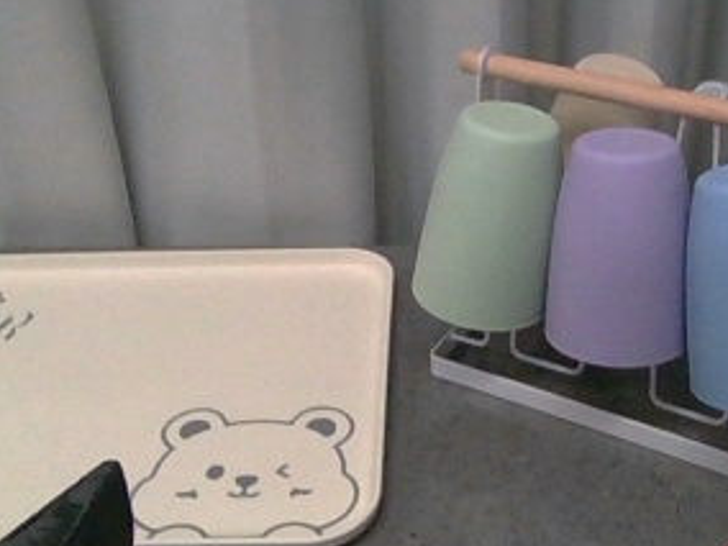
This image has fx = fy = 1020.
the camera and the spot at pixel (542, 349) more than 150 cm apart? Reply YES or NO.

NO.

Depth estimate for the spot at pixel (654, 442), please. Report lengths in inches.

~21.5 in.

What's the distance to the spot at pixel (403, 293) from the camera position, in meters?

~0.703 m.

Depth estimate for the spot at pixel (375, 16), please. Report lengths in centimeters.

~69.1 cm.

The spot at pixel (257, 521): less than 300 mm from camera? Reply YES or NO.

NO.

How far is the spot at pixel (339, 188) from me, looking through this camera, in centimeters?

~73.9 cm.

